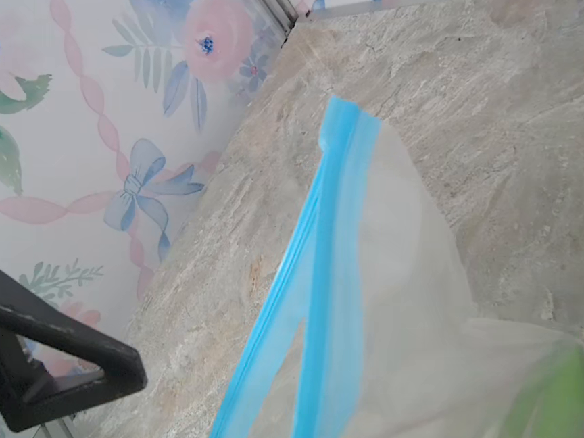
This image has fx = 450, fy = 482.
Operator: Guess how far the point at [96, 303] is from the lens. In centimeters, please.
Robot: The point at [96, 303] sits about 69.9cm away.
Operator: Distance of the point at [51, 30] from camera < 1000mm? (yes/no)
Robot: yes
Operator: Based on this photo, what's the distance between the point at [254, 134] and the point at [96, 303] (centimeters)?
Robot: It's about 35.6cm.
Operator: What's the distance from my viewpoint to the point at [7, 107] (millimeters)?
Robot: About 582mm from the camera.
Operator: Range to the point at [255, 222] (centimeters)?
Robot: About 62.3cm.
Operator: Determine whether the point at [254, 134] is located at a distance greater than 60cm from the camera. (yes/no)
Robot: yes
